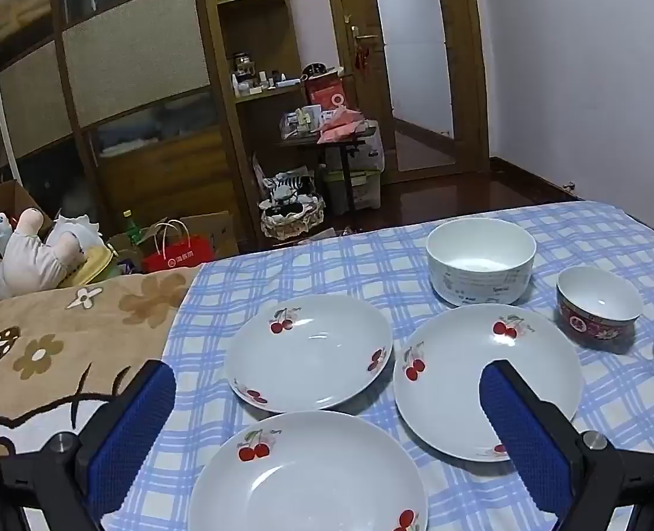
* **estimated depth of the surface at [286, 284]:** 54 cm
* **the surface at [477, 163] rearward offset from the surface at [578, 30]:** 113 cm
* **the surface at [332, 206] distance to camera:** 179 cm
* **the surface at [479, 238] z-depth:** 50 cm
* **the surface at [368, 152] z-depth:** 168 cm
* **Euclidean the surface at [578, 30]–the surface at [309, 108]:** 130 cm
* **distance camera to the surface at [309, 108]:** 139 cm
